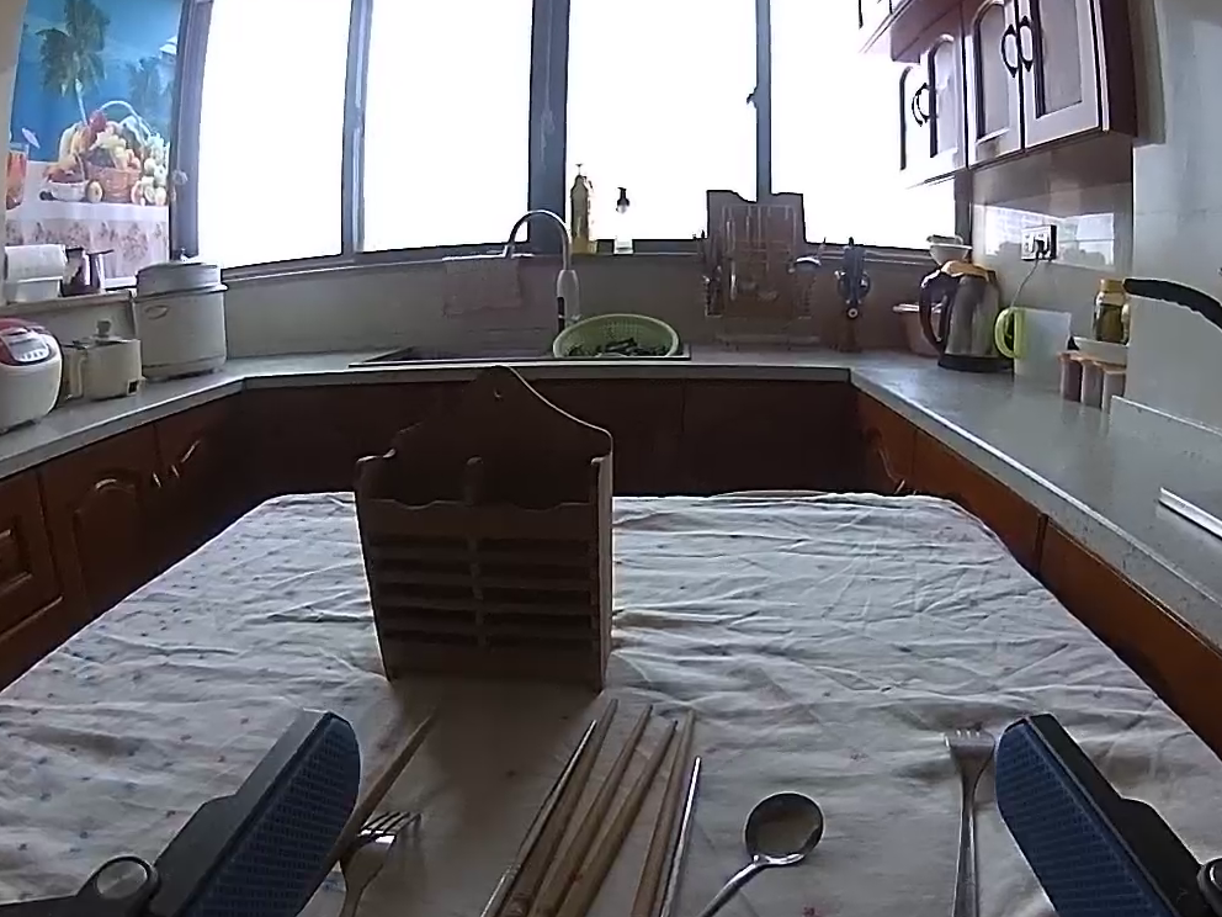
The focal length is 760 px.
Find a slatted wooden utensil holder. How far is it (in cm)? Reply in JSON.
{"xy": [484, 514], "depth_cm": 41.5}
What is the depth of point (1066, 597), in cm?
64.9
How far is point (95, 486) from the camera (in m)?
1.082
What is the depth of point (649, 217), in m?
2.199
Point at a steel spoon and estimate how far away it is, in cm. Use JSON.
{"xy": [785, 826], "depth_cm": 30.7}
